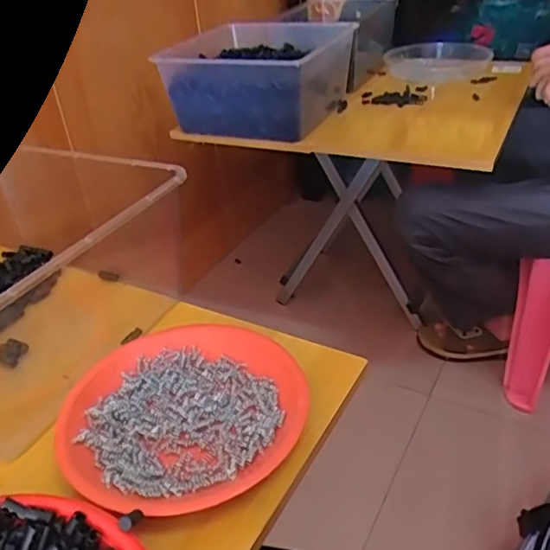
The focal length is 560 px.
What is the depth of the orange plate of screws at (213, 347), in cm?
45.9
